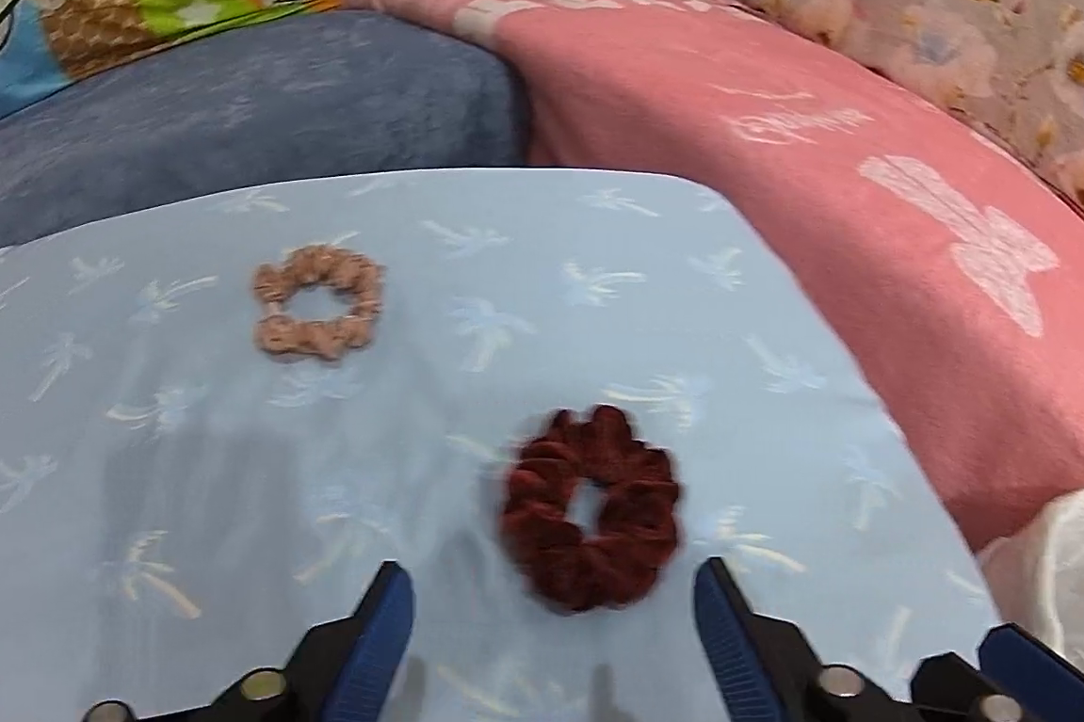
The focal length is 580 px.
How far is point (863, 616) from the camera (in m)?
0.23
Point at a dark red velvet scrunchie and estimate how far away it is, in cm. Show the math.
Location: (613, 568)
Endpoints: (522, 447), (657, 575)
Size in pixels = √((657 − 522)² + (575 − 447)²) = 186 px
True size ≈ 7.2 cm
Depth = focal length × true size ÷ size in pixels = 580 × 7.2 ÷ 186 = 22.5 cm
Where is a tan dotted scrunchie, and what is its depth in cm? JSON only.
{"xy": [341, 270], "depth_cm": 27.9}
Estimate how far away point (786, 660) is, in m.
0.08
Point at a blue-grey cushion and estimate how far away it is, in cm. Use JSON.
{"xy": [341, 91], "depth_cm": 50.2}
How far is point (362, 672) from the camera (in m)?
0.09
